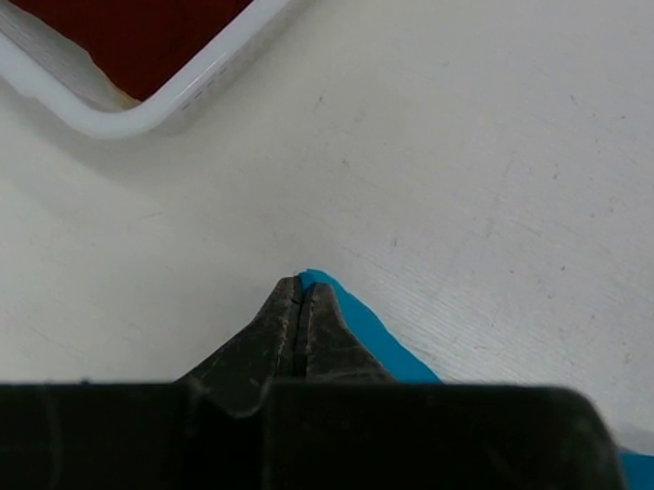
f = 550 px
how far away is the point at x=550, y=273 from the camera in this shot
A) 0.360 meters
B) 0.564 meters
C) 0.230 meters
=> A
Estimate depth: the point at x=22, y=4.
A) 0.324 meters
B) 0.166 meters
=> A
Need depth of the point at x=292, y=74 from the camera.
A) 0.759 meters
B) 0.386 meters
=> B
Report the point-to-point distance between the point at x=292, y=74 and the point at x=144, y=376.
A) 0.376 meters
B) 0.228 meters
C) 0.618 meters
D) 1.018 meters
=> B
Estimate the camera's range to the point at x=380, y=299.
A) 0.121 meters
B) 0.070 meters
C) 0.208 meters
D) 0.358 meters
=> D
